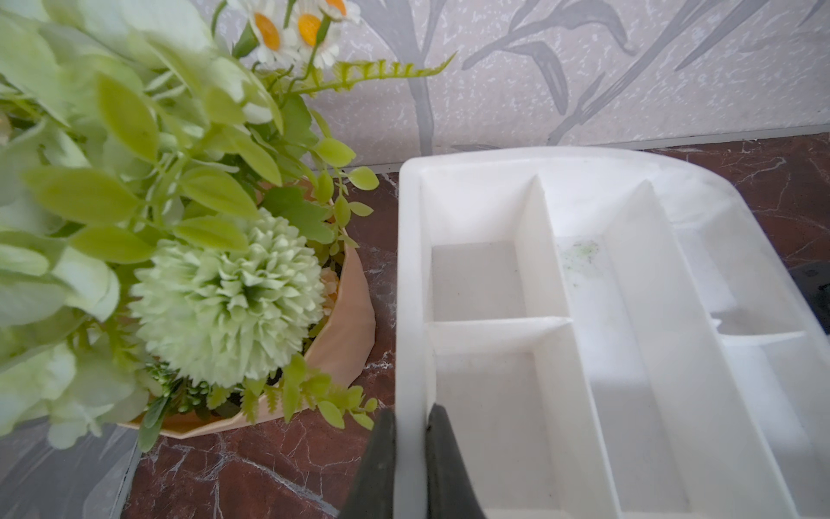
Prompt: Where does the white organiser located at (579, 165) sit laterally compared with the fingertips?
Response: Right by 2.9 inches.

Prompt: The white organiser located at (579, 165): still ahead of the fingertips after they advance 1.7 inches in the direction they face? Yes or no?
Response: Yes.

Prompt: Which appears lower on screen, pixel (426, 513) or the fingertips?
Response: Pixel (426, 513).

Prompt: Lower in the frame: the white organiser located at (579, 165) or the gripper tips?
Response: The gripper tips.

